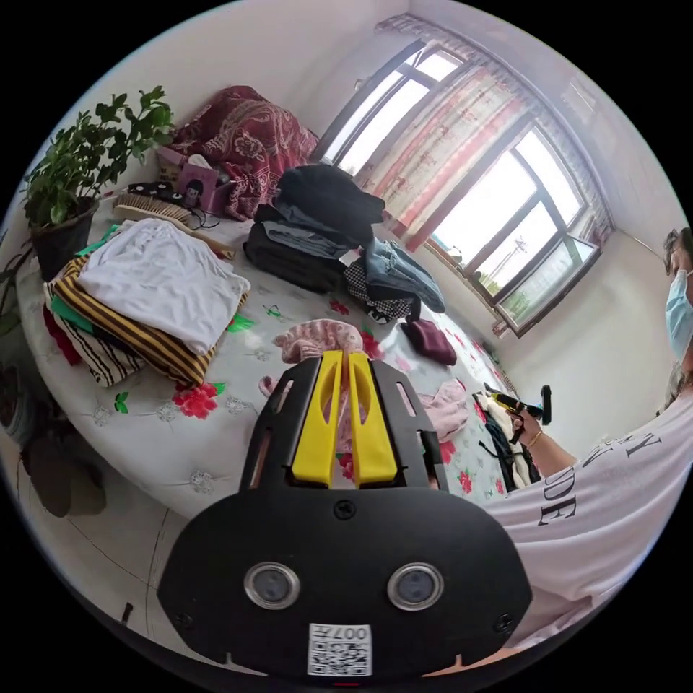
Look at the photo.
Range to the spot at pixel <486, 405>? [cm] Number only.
122.0
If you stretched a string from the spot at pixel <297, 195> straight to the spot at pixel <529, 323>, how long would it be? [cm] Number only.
282.9
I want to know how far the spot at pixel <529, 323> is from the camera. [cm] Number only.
193.8
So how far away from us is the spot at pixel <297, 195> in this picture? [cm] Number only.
61.5
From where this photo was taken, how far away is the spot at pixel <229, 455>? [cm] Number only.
31.7
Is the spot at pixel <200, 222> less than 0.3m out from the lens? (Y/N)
N.
